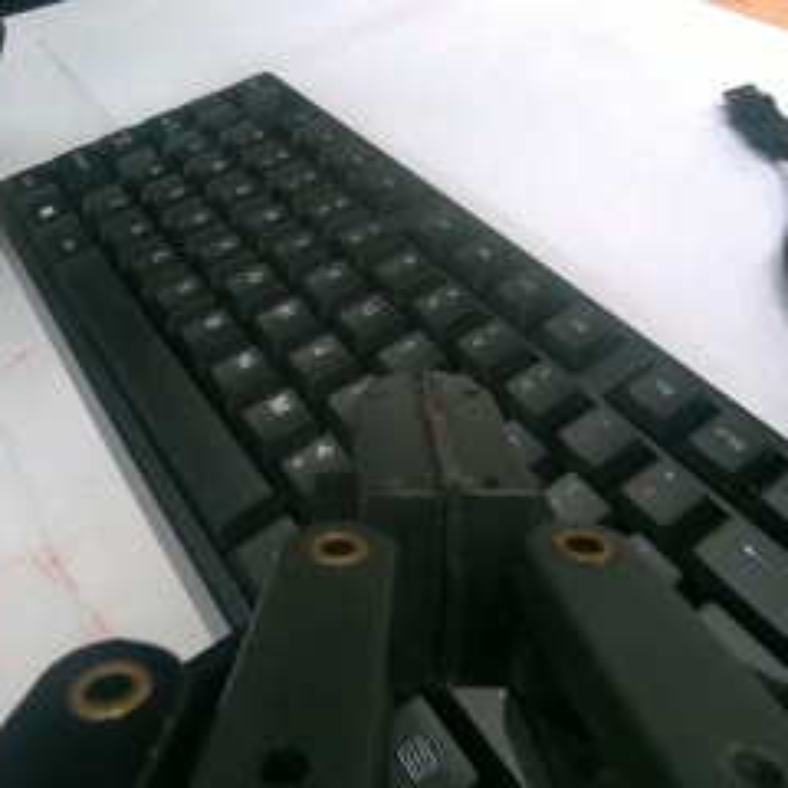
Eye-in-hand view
### Compared with panning left, does panning the camera right carry more or less chance of the spacebar blocking the middle of the view?
(A) less
(B) more
A

### To make the centring error on the keyboard at x=254, y=270 worse, should the camera be rotated left or right?
(A) right
(B) left
A

